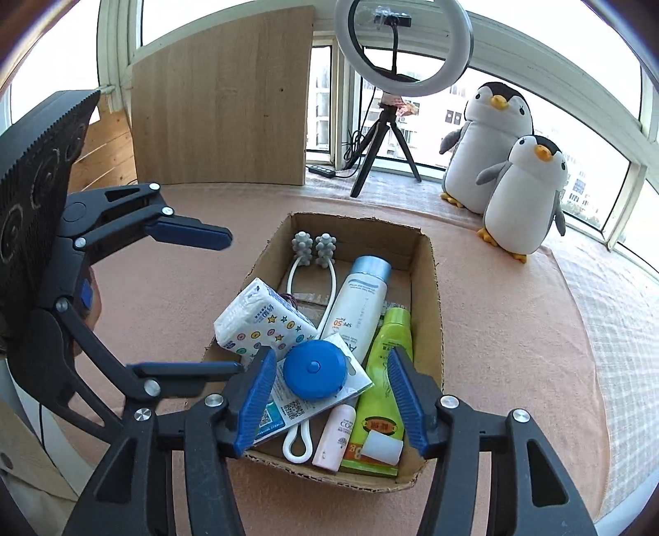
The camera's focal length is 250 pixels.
the round blue tape measure width: 49 mm
depth to the cardboard box: 299 mm
